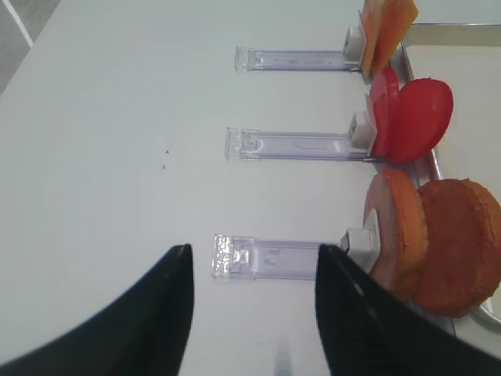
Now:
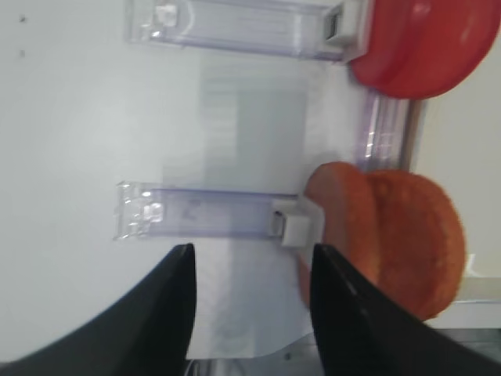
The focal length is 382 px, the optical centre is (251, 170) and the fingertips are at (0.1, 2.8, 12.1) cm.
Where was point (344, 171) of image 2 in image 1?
[389, 173]
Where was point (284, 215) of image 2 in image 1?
[347, 232]
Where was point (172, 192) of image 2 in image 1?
[257, 241]
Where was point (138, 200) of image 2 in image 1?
[230, 246]
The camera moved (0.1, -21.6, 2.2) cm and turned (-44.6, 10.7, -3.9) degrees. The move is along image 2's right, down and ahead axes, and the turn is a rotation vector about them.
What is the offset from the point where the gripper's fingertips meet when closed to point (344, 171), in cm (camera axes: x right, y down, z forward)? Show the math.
Same point in image 1: (389, 173)
Lens distortion: small
Corrected for the turn = (389, 173) rotated by (44.6, -10.7, 3.9) degrees = (356, -177)
Parallax in y = -177 - 171 = -348 px
Pixels from centre = -177 - 170 = -347 px
Depth = (focal length * move down - pixels from centre * move ahead) / parallax = (382 * (-21.6) - (-347) * 2.2) / (-348) = (-8251.2 - (-763.4)) / (-348) = -7487.8 / (-348) = 21.5 cm
Right of the camera = (x - centre x) * depth / focal length = (344 - 251) * 21.5 / 382 = 5.2 cm
Down from the camera = (y - centre y) * depth / focal length = (171 - 170) * 21.5 / 382 = 0.1 cm
Offset = (right, down, depth) - fingertips = (5.2, 0.1, 21.5) - (0.1, 2.8, 12.1) = (5.1, -2.7, 9.4) cm
Would closing now pinch that exact spot? no
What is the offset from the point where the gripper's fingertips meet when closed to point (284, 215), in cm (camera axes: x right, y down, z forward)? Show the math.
Same point in image 1: (347, 232)
Lens distortion: small
Corrected for the turn = (347, 232) rotated by (44.6, -10.7, 3.9) degrees = (288, -93)
Parallax in y = -93 - 215 = -308 px
Pixels from centre = -93 - 170 = -263 px
Depth = (focal length * move down - pixels from centre * move ahead) / parallax = (382 * (-21.6) - (-263) * 2.2) / (-308) = (-8251.2 - (-578.6)) / (-308) = -7672.6 / (-308) = 24.9 cm
Right of the camera = (x - centre x) * depth / focal length = (284 - 251) * 24.9 / 382 = 2.2 cm
Down from the camera = (y - centre y) * depth / focal length = (215 - 170) * 24.9 / 382 = 2.9 cm
Offset = (right, down, depth) - fingertips = (2.2, 2.9, 24.9) - (0.1, 2.8, 12.1) = (2.1, 0.1, 12.8) cm
Would closing now pinch that exact spot? no
